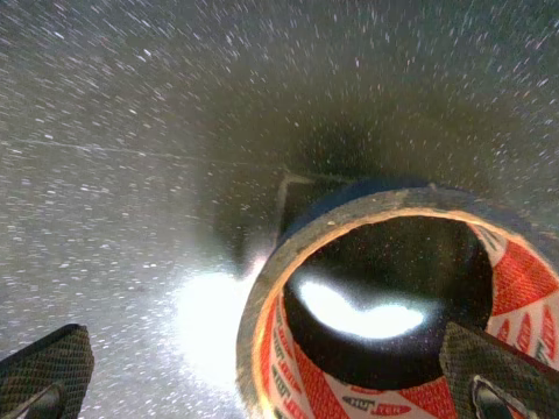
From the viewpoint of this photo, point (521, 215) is 13.6 centimeters away.
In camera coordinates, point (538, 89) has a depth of 13.1 centimeters.
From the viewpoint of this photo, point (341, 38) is 13.9 centimeters away.
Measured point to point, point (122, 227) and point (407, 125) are 12.1 centimeters apart.
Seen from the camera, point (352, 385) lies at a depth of 14.7 centimeters.
